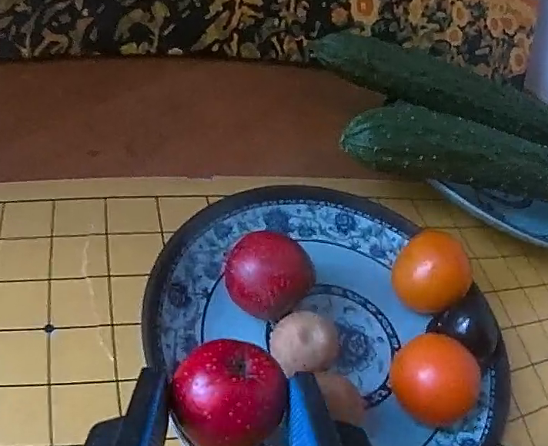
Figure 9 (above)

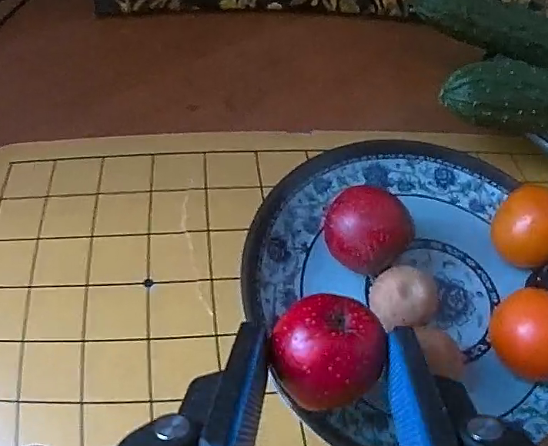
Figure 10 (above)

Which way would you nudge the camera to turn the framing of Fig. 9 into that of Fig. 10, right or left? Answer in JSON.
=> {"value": "left"}
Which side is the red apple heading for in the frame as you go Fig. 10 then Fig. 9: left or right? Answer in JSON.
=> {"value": "left"}
